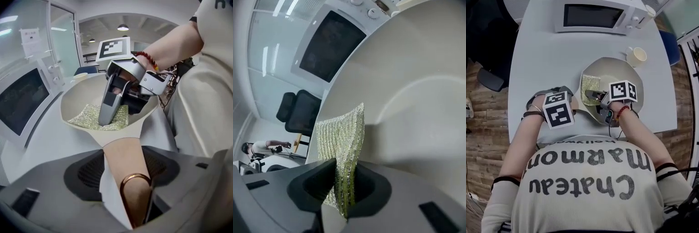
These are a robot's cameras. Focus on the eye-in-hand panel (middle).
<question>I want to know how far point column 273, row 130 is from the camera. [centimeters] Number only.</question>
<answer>209.4</answer>
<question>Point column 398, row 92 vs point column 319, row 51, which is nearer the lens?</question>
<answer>point column 398, row 92</answer>
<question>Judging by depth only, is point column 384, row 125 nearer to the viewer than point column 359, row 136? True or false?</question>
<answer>False.</answer>
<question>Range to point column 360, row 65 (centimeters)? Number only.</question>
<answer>12.5</answer>
